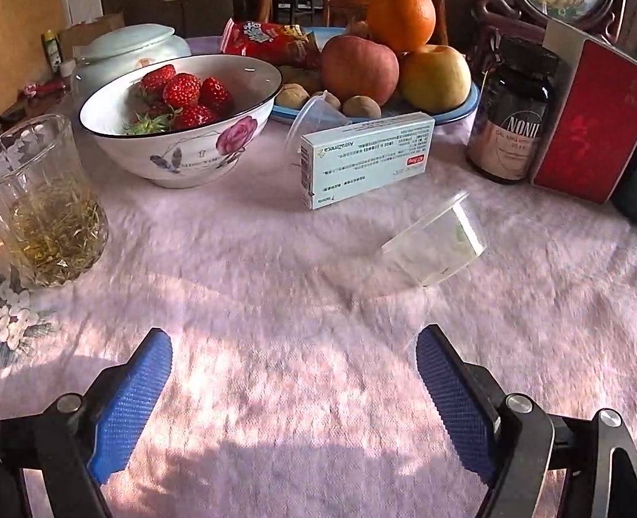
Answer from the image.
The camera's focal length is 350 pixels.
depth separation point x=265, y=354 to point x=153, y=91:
7.6 centimeters.
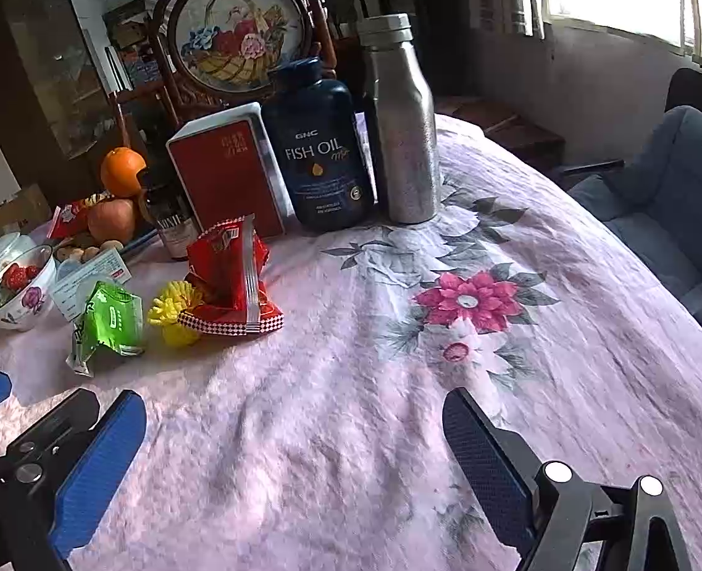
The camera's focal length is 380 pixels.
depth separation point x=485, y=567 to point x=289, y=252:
24.8 centimeters.
